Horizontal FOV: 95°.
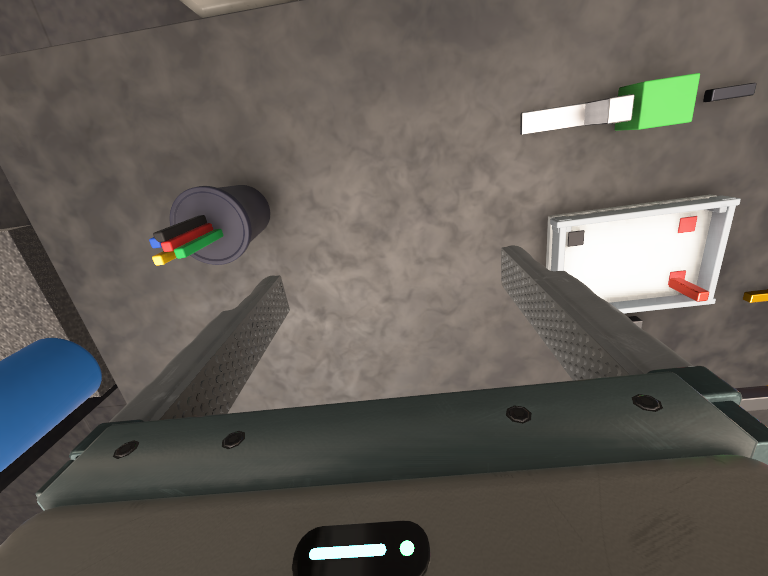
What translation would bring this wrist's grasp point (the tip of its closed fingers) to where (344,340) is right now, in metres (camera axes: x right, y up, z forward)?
(-0.071, -0.093, 0.381)

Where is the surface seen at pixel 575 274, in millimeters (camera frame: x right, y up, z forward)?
(285, 20, 520)

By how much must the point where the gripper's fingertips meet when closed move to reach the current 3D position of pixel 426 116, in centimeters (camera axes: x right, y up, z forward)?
(5.1, 21.8, 24.6)

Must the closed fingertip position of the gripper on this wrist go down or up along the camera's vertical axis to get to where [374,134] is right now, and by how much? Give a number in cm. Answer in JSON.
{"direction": "up", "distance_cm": 19.9}

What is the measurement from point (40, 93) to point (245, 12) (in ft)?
0.97

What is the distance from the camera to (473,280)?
0.54 metres

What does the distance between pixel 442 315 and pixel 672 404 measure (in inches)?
19.78

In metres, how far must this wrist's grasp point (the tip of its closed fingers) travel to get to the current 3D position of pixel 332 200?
0.32

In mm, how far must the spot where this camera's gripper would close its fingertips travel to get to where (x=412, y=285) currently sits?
341

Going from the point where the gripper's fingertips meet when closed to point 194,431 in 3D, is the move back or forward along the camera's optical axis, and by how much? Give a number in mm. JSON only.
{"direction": "back", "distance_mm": 131}

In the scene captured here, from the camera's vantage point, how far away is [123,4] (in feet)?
3.36

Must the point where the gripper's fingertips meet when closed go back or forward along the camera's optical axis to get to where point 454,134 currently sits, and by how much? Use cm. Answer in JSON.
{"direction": "forward", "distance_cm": 25.4}

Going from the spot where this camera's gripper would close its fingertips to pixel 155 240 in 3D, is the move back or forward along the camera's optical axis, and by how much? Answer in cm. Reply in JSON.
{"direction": "forward", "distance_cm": 12.2}

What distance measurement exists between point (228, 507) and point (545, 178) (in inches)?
20.64

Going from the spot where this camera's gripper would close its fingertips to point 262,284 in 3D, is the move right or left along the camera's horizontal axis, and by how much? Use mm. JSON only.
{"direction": "left", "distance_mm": 72}

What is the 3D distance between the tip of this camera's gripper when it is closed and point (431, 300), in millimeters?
356

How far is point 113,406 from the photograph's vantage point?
1619 millimetres

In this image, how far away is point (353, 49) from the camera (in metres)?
0.43

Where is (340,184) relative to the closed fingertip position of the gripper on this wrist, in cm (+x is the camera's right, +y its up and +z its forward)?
(-6.5, 14.1, 28.2)

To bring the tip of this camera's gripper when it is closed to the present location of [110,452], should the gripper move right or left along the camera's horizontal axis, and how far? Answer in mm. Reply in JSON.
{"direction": "left", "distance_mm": 63}
